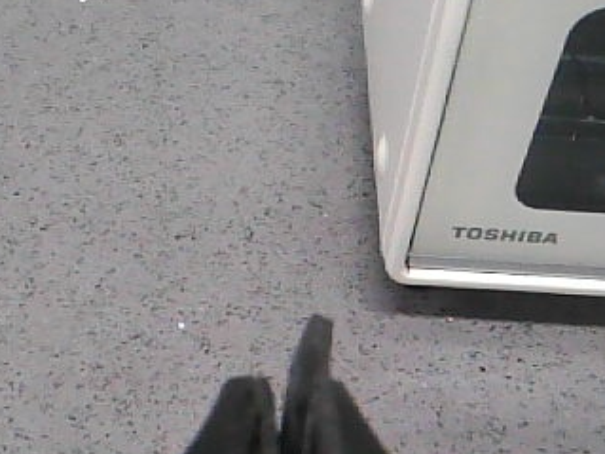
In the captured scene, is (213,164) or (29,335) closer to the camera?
(29,335)

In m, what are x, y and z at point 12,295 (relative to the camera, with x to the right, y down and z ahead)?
(-0.120, 0.028, 0.385)

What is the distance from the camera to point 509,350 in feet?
1.264

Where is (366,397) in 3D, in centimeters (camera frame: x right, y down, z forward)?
(2.5, 6.7, 36.3)

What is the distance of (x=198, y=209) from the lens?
0.429 metres

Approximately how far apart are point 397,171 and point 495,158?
38mm

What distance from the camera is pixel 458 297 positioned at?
0.404m

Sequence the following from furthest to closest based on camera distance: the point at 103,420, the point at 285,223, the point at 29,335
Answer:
the point at 285,223
the point at 29,335
the point at 103,420

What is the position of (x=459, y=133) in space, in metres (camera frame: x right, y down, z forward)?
(0.054, -0.032, 0.321)

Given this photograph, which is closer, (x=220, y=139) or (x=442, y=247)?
(x=442, y=247)

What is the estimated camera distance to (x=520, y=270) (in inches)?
14.29

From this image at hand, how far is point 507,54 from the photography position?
296mm

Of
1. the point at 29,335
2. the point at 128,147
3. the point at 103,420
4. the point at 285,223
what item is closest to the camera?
the point at 103,420

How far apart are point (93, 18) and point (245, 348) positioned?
0.818ft

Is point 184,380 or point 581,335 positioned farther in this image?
point 581,335

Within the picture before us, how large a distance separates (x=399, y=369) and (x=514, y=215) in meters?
0.078

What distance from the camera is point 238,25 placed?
0.540 m

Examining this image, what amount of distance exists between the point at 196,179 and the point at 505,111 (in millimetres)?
177

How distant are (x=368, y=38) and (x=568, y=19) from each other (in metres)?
0.193

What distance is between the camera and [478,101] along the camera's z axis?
310 millimetres

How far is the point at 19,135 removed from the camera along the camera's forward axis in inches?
17.89

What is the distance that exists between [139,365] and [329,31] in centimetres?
25.8

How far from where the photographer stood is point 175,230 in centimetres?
41.9
